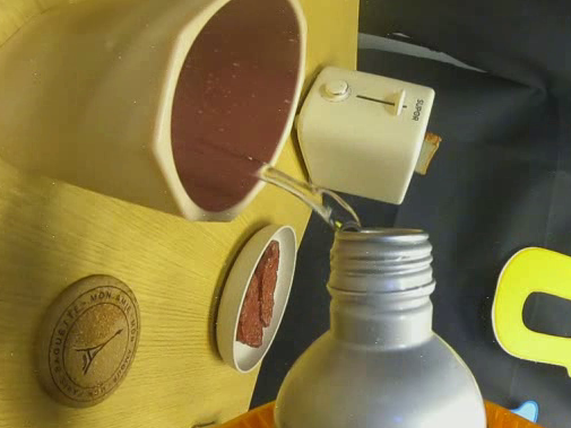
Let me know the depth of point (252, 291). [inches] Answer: 15.6
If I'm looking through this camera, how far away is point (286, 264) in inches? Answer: 19.5
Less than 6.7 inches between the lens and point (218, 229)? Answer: no
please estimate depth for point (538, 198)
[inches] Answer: 29.4
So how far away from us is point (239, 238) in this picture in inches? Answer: 15.1
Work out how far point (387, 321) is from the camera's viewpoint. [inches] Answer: 3.4
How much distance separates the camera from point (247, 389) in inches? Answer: 19.9
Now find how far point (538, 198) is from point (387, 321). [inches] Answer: 34.7
